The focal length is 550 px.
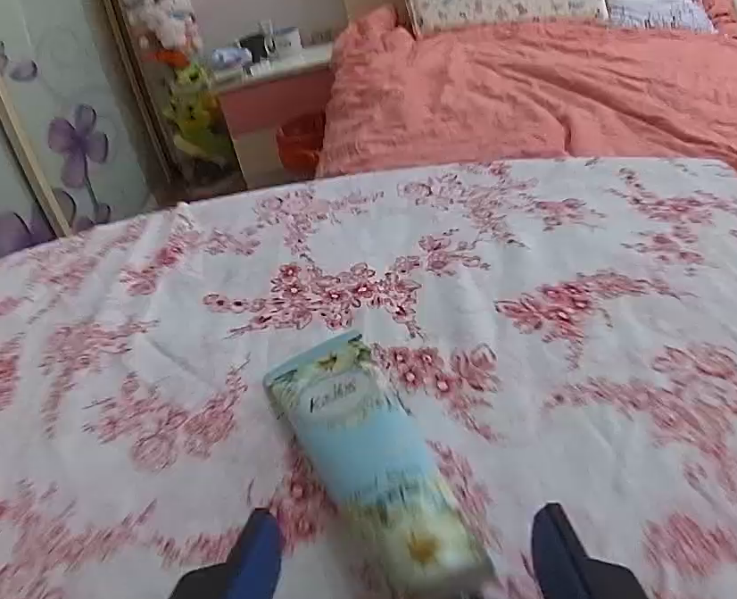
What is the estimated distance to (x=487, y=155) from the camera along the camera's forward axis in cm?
87.2

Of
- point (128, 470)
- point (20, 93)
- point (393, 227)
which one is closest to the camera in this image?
point (128, 470)

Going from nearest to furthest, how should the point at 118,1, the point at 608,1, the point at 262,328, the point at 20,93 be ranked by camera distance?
the point at 262,328, the point at 20,93, the point at 608,1, the point at 118,1

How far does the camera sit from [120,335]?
0.754 ft

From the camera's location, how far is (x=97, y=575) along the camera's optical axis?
13.9 centimetres

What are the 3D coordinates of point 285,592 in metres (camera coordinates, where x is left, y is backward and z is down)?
(0.023, -0.128, 0.075)

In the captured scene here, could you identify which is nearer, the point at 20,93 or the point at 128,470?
the point at 128,470

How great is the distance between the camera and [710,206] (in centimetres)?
23.5

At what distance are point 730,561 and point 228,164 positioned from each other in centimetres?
216.1

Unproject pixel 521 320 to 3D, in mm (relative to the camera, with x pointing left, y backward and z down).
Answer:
(-55, -192, 7)

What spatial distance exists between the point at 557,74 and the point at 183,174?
155.8 centimetres

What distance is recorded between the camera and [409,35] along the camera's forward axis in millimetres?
1577

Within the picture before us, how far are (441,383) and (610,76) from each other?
1.304 metres

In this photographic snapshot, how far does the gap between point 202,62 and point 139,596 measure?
2107 mm

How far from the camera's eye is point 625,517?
0.126 meters

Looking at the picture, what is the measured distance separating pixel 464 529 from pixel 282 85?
5.926ft

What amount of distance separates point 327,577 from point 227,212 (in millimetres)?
221

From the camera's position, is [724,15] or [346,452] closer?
[346,452]

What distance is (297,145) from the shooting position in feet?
5.589

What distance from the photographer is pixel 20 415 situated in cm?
20.4

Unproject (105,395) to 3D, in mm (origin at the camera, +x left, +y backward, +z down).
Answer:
(107, -202, 35)

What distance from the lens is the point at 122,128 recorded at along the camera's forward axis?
1.922 metres

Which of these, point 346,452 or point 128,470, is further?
point 128,470
